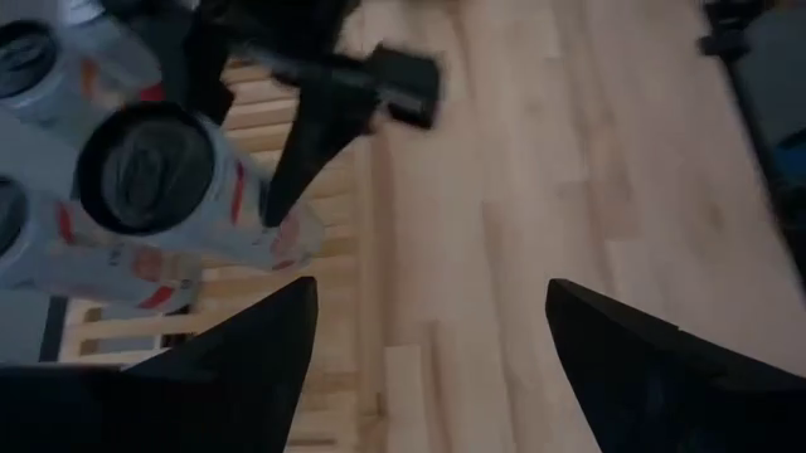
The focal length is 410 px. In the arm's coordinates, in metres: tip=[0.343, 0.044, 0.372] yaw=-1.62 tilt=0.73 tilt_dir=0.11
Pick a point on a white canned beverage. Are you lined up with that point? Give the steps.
White canned beverage: pixel (171, 189)
Where the gripper would land if lowered vertically: (463, 367)
Gap right in the image ~ -0.098 m
Gap up in the image ~ 0.046 m
Image right, in the arm's axes = (cos(yaw), sin(yaw)) = (cos(-1.62), sin(-1.62)) = (-0.049, -0.999)
Image up, in the arm's axes = (-sin(yaw), cos(yaw)) = (0.999, -0.049)
Move = gap right * image right + gap up * image up = -0.098 * (-0.049, -0.999) + 0.046 * (0.999, -0.049) = (0.051, 0.096) m
Target = tip + move = (0.343, 0.044) + (0.051, 0.096) = (0.394, 0.140) m
Distance to move = sqrt(0.051**2 + 0.096**2) = 0.109 m
Lined up (within 0.02 m)? 0.109 >= 0.02, so no
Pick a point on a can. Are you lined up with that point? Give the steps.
Can: pixel (43, 98)
Where the gripper would land if lowered vertically: (463, 367)
Gap right in the image ~ -0.228 m
Gap up in the image ~ 0.133 m
Image right, in the arm's axes = (cos(yaw), sin(yaw)) = (cos(-1.62), sin(-1.62)) = (-0.049, -0.999)
Image up, in the arm's axes = (-sin(yaw), cos(yaw)) = (0.999, -0.049)
Move = gap right * image right + gap up * image up = -0.228 * (-0.049, -0.999) + 0.133 * (0.999, -0.049) = (0.144, 0.221) m
Target = tip + move = (0.343, 0.044) + (0.144, 0.221) = (0.487, 0.265) m
Distance to move = sqrt(0.144**2 + 0.221**2) = 0.264 m
Lined up (within 0.02 m)? 0.264 >= 0.02, so no
